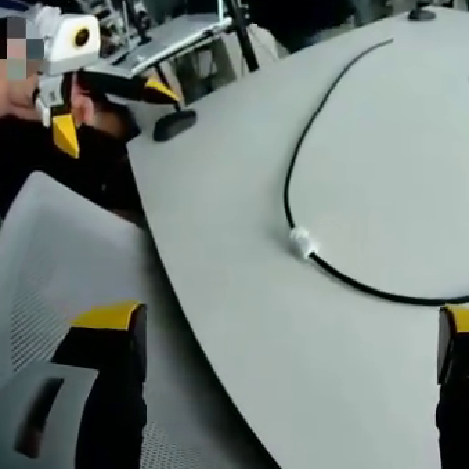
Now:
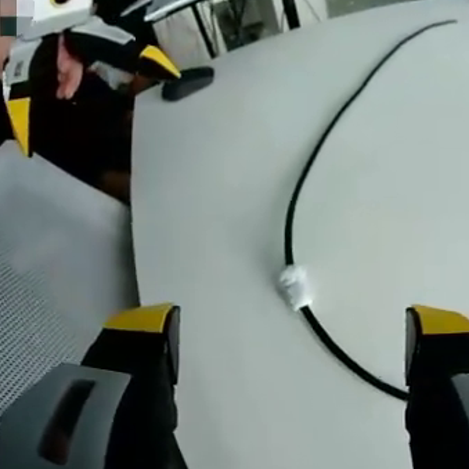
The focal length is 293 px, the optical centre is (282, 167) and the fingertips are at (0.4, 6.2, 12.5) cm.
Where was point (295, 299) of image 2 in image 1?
[303, 250]
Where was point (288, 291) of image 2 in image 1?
[296, 246]
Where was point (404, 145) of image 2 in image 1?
[363, 137]
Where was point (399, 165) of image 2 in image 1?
[361, 150]
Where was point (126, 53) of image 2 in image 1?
[132, 86]
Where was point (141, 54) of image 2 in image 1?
[146, 85]
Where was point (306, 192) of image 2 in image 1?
[294, 181]
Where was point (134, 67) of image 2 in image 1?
[141, 95]
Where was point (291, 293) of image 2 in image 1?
[299, 247]
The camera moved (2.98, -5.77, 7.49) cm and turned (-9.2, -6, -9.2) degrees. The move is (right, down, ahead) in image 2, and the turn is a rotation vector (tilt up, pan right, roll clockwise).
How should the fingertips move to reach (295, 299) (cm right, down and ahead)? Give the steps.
In image 1: (303, 250)
Lens distortion: too large to triangulate
Depth ≈ 19.1 cm
Right of the camera ≈ 0.9 cm
Down from the camera ≈ 9.3 cm
From the fingertips = (right, down, depth) − fingertips = (0.9, 9.3, 19.1) − (0.4, 6.2, 12.5) = (0.5, 3.1, 6.6) cm
Between the fingers? no
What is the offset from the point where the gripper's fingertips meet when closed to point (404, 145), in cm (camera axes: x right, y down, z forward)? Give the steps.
In image 1: (363, 137)
Lens distortion: small
Without the rotation = (363, 137) rotated by (9.2, 6, 9.2) degrees = (408, 103)
Disparity in y = 103 − 145 = -42 px
Pixels from centre = 103 − 167 = -64 px
Depth = (focal length × move down − pixels from centre × move ahead) ÷ disparity = (293 × (-5.77) − (-64) × 7.49) ÷ (-42) = (-1690.61 − (-479.36)) ÷ (-42) = -1211.25 ÷ (-42) = 28.8 cm
Right of the camera ≈ 12.8 cm
Down from the camera ≈ -2.3 cm
From the fingertips = (right, down, depth) − fingertips = (12.8, -2.3, 28.8) − (0.4, 6.2, 12.5) = (12.4, -8.5, 16.3) cm
Between the fingers? no
